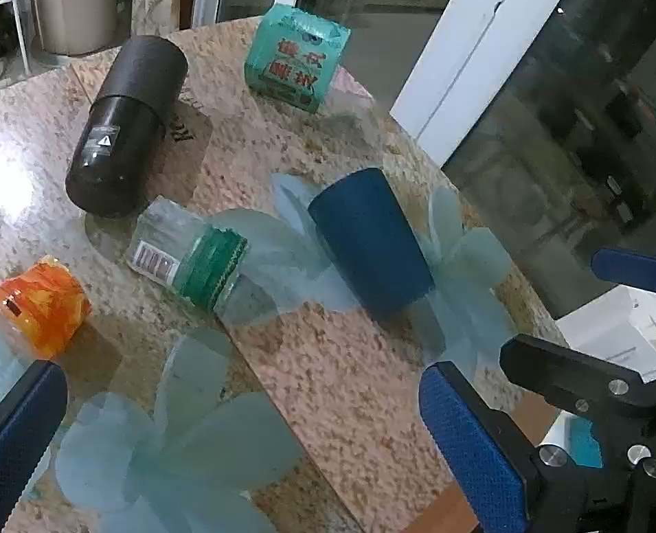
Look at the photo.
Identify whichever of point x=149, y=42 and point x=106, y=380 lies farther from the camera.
Point x=149, y=42.
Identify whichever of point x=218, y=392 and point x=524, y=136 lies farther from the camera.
Point x=524, y=136.
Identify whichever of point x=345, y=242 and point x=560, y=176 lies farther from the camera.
Point x=560, y=176.
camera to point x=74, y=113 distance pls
36.6 cm.
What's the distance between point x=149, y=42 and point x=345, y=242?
26.6 cm.
